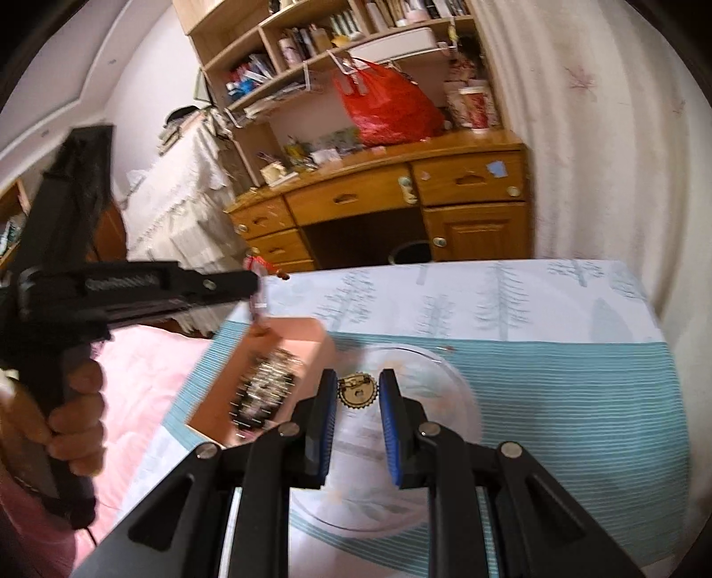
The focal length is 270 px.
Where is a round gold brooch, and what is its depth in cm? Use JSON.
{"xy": [358, 392], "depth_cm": 12.6}
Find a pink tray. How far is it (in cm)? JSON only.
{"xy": [307, 338], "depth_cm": 34.8}
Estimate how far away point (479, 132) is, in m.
0.729
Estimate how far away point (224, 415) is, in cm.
29.2
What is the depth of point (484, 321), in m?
0.280
